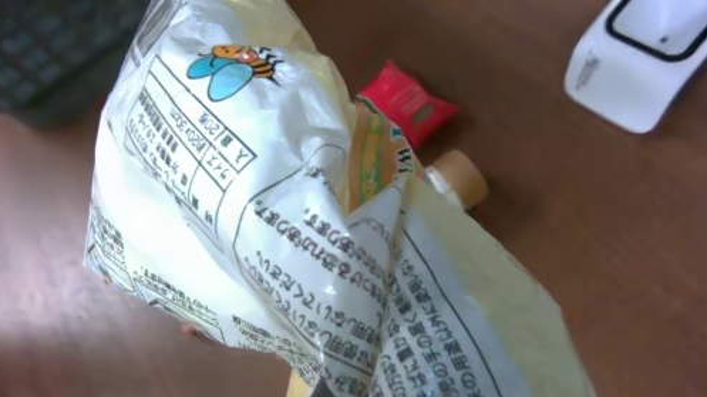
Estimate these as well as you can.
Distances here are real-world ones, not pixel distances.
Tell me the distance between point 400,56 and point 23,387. My estimate is 47.8 cm.
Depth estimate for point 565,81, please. I'd estimate 42.7 cm.
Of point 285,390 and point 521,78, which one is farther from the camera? It's point 521,78.
